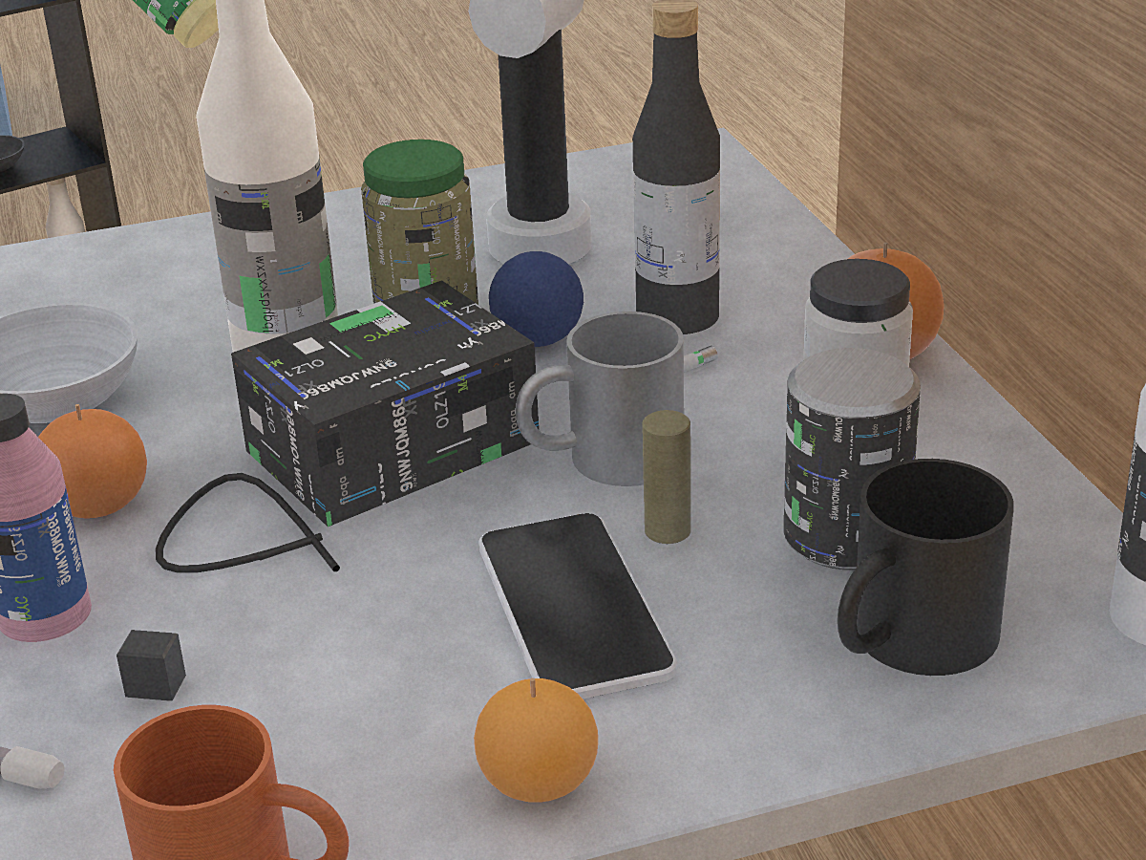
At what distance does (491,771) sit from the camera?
891 millimetres

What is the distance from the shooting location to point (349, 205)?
4.974ft

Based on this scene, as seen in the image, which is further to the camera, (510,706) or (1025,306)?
(1025,306)

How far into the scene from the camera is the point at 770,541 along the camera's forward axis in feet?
3.584

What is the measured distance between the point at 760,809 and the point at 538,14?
0.627 metres

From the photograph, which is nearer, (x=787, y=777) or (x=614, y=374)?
(x=787, y=777)

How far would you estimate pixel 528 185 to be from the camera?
1380 mm

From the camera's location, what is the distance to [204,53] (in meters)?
4.055

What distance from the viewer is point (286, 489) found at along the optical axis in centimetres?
115.9

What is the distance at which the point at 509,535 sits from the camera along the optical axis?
43.04 inches

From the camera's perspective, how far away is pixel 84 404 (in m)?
1.215

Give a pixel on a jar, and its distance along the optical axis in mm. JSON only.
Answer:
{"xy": [418, 219], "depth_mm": 1239}

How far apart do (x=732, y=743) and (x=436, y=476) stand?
301 mm

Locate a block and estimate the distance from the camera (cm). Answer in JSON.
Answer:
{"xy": [151, 665], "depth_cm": 97.5}

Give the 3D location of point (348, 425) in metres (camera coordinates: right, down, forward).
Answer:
(-0.134, -0.003, 1.098)

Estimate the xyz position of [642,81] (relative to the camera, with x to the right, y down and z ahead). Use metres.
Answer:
(0.143, -0.720, 3.812)

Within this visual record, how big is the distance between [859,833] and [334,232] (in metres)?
0.904

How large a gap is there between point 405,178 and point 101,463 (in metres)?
0.282

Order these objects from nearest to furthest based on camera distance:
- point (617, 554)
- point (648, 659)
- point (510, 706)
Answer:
point (510, 706) → point (648, 659) → point (617, 554)
